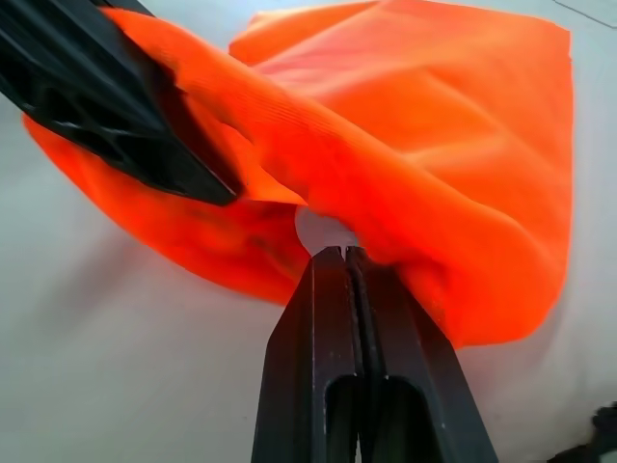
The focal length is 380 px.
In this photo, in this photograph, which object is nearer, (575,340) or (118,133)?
(118,133)

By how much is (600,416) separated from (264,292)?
0.314 ft

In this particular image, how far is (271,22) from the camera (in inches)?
6.97

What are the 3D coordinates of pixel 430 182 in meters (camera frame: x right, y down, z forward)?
(0.023, -0.009, 0.069)

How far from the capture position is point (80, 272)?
12.0 cm

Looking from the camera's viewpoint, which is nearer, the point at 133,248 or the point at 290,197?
the point at 290,197

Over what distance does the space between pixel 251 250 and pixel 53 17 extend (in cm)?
7.0

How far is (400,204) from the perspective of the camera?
0.216 ft

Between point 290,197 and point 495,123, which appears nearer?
point 290,197

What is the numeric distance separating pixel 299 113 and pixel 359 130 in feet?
0.035

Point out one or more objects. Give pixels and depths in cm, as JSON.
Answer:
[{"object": "orange pouch", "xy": [415, 184], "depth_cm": 6.6}]

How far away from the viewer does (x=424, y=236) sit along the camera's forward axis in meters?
0.068

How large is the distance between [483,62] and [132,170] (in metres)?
0.129

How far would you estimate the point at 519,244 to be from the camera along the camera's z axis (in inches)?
2.93

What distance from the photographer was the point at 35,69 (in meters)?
0.078

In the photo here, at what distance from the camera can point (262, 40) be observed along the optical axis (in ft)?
0.563

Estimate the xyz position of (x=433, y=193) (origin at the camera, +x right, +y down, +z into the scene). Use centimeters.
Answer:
(2.3, -0.7, 6.8)

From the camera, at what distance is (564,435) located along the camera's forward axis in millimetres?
97
